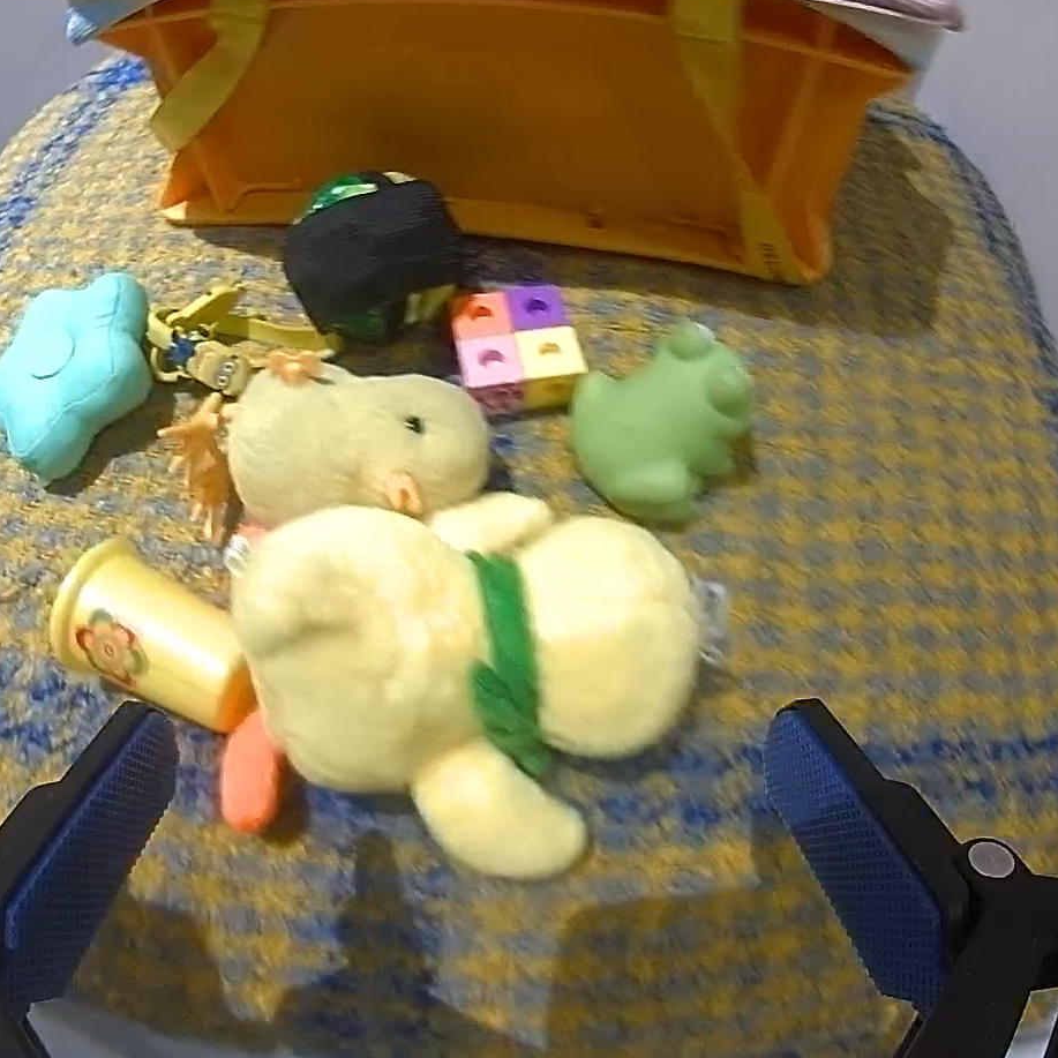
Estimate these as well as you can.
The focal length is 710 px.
(1) Planning a pinch grasp: is the green frog toy at 654,436 narrower than the 0.04 meters finger gap? (Y/N)
Solution: N
(2) What's the range from the camera to the blue-and-yellow knitted cloth at 917,556?
Solution: 0.210 meters
(3) Which has the lower depth value, the green frog toy at 654,436 or the beige plush at 359,608?
Solution: the beige plush
